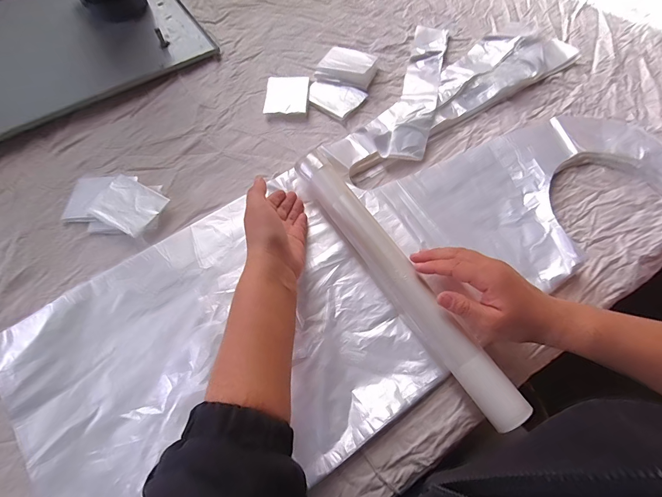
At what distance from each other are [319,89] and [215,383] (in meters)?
0.446

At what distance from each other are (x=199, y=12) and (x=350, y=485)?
2.446 feet

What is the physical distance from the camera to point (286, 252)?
323 mm

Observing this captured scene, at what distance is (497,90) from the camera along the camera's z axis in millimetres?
500

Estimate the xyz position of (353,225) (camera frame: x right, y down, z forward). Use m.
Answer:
(0.026, -0.026, 0.394)

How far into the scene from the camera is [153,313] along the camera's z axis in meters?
0.383

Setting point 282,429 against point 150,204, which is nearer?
point 282,429

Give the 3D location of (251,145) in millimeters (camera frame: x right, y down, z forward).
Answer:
(-113, -147, 488)

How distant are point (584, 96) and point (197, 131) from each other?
575 millimetres

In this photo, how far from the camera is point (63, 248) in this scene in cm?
42.3

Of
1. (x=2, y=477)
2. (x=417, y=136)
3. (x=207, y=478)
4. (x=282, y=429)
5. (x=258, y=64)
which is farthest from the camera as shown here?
(x=258, y=64)

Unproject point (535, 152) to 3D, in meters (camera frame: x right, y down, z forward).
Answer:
(0.271, -0.127, 0.455)

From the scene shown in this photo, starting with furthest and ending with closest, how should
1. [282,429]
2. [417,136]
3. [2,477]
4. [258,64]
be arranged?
[258,64] > [417,136] > [2,477] > [282,429]

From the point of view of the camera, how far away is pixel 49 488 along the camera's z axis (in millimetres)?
314

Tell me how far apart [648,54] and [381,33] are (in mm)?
421

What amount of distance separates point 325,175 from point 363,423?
10.86 inches

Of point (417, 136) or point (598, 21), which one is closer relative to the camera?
point (417, 136)

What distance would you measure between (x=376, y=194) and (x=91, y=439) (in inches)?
15.72

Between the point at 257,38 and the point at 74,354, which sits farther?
the point at 257,38

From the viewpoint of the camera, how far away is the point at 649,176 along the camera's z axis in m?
0.446

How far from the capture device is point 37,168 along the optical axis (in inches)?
18.49

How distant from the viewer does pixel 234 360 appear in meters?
0.257

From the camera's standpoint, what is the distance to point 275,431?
0.237 metres
